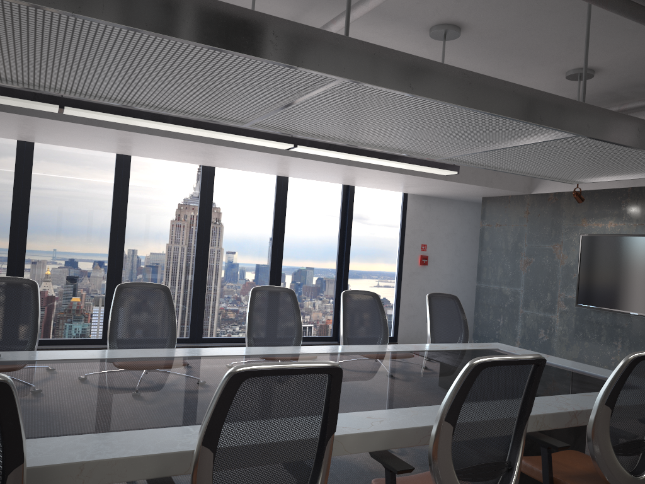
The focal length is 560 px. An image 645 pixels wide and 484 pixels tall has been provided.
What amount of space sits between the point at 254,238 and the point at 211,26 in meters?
6.12

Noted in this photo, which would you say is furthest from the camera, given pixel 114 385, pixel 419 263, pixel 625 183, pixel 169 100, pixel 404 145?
pixel 419 263

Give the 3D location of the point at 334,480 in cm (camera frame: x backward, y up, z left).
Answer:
(-367, -157, -8)

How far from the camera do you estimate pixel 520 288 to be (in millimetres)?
8236

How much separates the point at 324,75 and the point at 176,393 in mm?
1686

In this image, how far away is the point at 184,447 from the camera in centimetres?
205

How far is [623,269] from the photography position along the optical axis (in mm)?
6701

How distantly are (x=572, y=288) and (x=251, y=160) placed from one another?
4.56m

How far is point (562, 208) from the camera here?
7682mm

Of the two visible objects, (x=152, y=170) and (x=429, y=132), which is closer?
(x=429, y=132)

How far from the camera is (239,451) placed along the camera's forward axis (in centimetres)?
182

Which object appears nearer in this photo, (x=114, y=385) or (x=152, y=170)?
(x=114, y=385)

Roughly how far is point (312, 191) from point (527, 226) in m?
3.26

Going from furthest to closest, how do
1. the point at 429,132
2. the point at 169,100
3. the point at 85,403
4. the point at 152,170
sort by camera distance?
1. the point at 152,170
2. the point at 429,132
3. the point at 169,100
4. the point at 85,403

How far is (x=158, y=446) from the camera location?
6.68 feet

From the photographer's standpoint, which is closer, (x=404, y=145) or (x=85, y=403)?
(x=85, y=403)

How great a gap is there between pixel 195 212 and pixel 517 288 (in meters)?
4.83

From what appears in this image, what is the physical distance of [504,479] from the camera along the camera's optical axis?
231cm

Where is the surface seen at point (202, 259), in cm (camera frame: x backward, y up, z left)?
(-792, -25, 170)

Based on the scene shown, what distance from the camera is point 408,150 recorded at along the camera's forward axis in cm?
430

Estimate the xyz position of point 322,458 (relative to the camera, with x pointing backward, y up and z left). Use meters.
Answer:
(-1.90, -0.74, 0.00)

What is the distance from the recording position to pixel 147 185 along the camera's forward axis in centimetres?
756

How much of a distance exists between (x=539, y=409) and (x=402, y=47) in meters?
3.33
